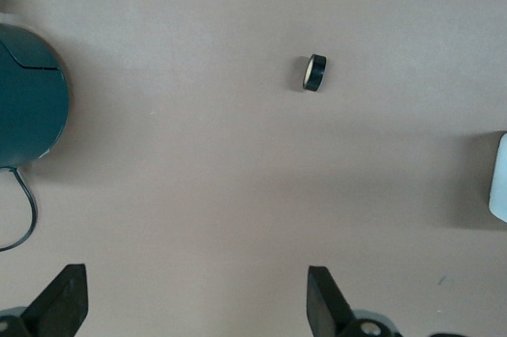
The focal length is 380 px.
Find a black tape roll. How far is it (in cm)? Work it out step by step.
Position in the image: (315, 70)
Opposite edges: (310, 90), (319, 55)
Span in the image = √((319 − 310)² + (90 − 55)²) = 36 px
True span ≈ 5.1 cm
Depth = focal length × true span / span in the image = 380 × 5.1 / 36 = 53.8 cm
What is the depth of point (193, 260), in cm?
65.6
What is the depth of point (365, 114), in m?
0.596
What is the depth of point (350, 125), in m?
0.600
